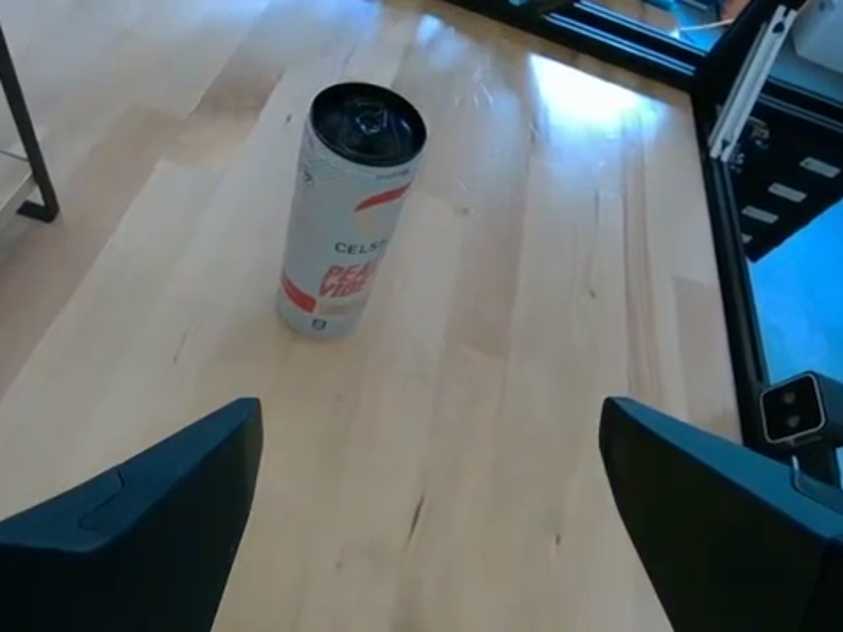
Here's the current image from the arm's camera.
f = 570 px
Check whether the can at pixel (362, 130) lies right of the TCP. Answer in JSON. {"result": false}
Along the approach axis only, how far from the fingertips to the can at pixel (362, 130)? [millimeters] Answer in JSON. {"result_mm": 173}
